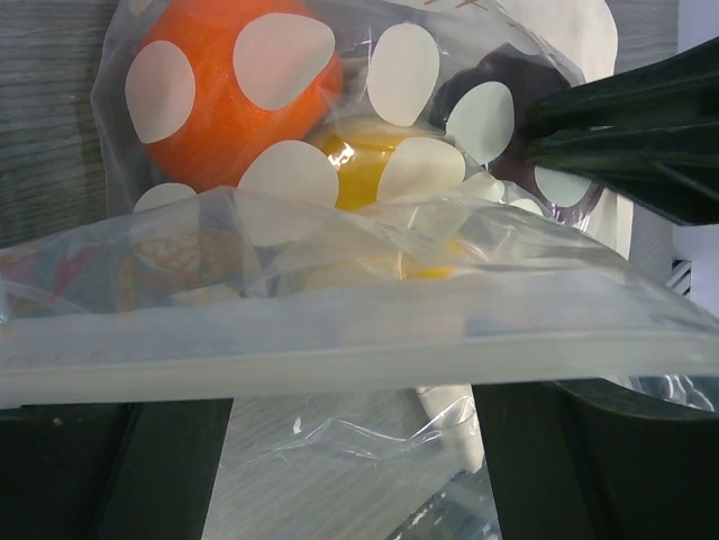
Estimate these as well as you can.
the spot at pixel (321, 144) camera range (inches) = 5.5
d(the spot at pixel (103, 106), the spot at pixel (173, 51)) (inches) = 1.9
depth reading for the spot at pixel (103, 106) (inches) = 6.4
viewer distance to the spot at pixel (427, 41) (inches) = 5.7
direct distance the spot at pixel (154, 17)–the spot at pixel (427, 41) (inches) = 3.5
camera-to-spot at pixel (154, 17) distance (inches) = 5.5
